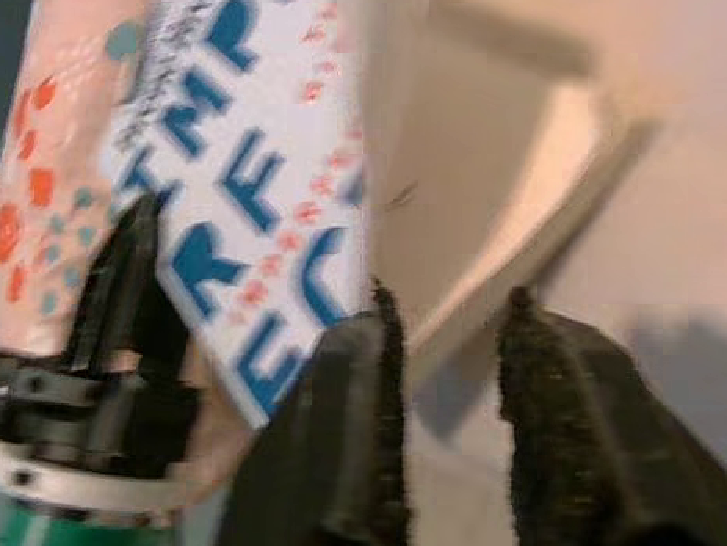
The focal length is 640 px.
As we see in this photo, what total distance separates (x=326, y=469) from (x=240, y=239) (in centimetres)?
14.5

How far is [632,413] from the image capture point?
0.068m

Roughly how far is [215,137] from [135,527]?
13.5 centimetres

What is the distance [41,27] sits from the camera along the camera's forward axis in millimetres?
475

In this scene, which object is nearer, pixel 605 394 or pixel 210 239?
pixel 605 394

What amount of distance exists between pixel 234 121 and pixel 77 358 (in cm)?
9.5

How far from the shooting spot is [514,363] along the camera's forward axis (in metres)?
0.092

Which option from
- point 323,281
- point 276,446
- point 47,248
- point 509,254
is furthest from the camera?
point 47,248

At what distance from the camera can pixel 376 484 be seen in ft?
0.213

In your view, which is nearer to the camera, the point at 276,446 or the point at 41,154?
the point at 276,446

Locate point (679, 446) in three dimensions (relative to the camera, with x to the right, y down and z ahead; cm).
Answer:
(3.3, 1.8, 6.5)

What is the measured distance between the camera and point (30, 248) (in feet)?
1.464

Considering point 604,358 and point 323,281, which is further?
point 323,281

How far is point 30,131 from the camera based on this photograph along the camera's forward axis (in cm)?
45.1

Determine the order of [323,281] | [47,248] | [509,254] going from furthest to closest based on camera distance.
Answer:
[47,248] > [509,254] > [323,281]

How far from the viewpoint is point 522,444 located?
0.282ft

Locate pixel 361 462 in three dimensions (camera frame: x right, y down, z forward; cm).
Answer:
(0.0, 1.9, 6.5)

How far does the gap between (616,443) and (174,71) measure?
220 mm

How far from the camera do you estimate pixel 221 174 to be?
212 mm

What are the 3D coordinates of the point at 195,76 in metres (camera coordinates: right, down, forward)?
(-0.060, -0.070, 0.229)

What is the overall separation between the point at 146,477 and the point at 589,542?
0.611 ft

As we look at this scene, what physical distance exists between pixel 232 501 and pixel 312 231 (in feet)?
0.387

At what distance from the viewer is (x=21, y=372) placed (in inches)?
8.86
